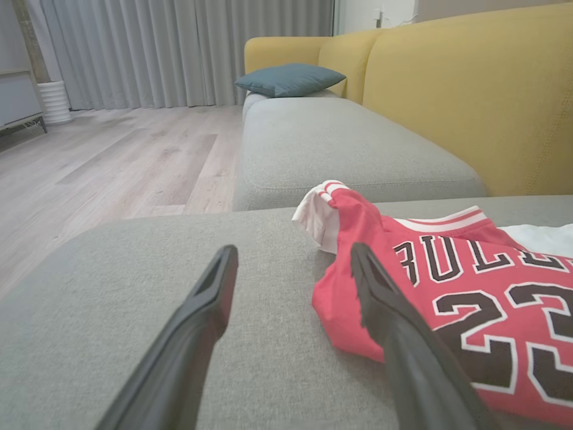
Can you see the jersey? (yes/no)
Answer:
Yes.
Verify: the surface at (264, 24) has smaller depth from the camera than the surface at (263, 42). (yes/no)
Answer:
No.
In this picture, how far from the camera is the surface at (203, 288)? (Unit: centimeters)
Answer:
8.6
